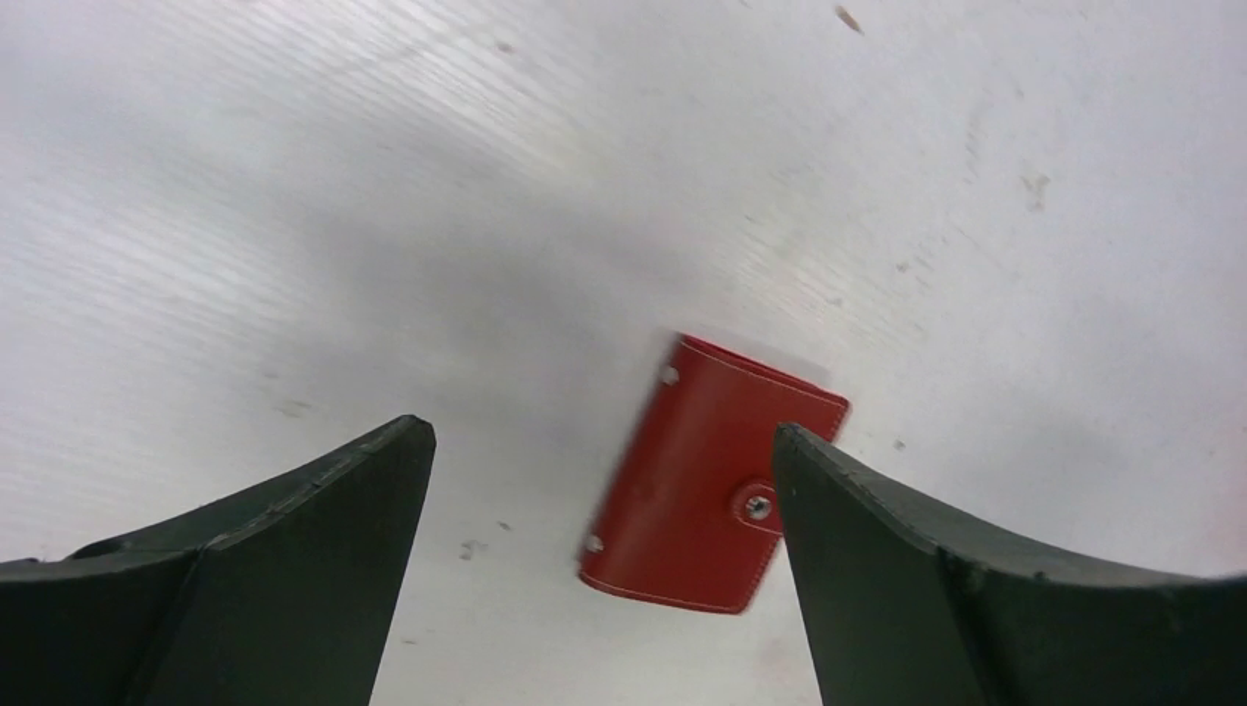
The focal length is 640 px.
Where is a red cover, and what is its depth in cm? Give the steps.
Position in the image: (685, 530)
Edges: (659, 602), (764, 367)
Apparent span = sqrt((764 - 659)**2 + (602 - 367)**2) = 257 px
Actual span ~ 10.5 cm
Distance from the camera = focal length * actual span / apparent span = 640 * 10.5 / 257 = 26.1 cm
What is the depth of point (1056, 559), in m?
0.072
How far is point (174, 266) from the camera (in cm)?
18.1
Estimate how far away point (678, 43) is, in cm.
20.9
